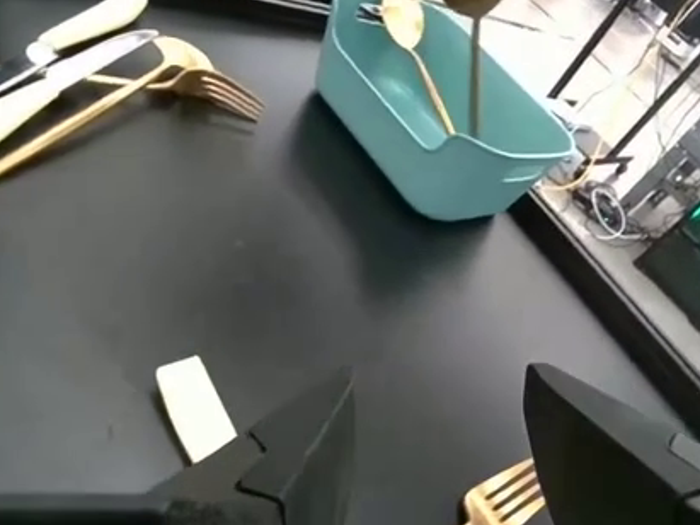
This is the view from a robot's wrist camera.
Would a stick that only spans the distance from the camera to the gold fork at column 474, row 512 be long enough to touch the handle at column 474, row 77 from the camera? no
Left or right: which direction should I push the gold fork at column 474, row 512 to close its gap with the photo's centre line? left
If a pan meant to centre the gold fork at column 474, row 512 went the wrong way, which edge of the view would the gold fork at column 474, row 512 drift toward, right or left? right
